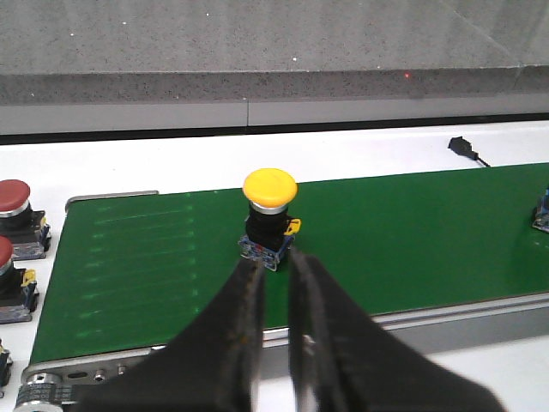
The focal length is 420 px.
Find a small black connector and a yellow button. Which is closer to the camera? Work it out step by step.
Small black connector: pixel (458, 145), depth ≈ 57.3 cm
Yellow button: pixel (269, 188), depth ≈ 28.3 cm
Depths: 28.3 < 57.3
Answer: yellow button
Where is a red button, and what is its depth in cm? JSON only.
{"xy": [14, 190], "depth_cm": 36.9}
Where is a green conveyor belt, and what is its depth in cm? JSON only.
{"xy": [416, 240], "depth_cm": 36.1}
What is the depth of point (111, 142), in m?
0.551
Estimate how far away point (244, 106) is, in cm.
56.0
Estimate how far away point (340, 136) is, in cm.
59.3
